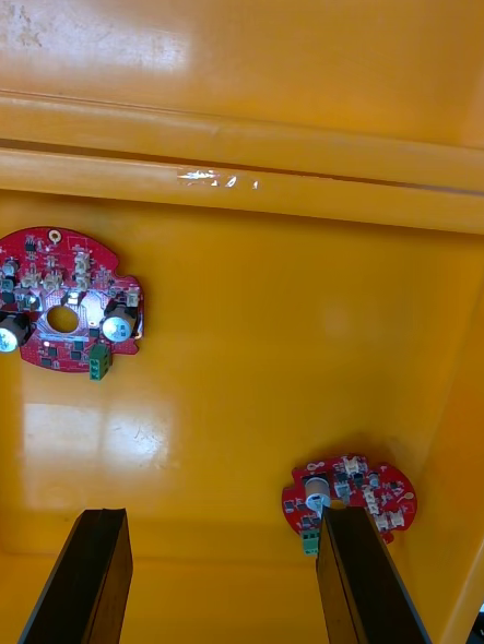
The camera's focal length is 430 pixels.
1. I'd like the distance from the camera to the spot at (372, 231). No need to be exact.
Approx. 0.24 metres.
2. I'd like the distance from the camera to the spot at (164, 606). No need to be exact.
Approx. 0.29 metres.
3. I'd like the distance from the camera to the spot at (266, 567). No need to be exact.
Approx. 0.33 metres.
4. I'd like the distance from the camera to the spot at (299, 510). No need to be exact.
Approx. 0.31 metres.
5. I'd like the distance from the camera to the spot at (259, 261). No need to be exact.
Approx. 0.24 metres.
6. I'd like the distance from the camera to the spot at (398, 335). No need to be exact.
Approx. 0.26 metres.
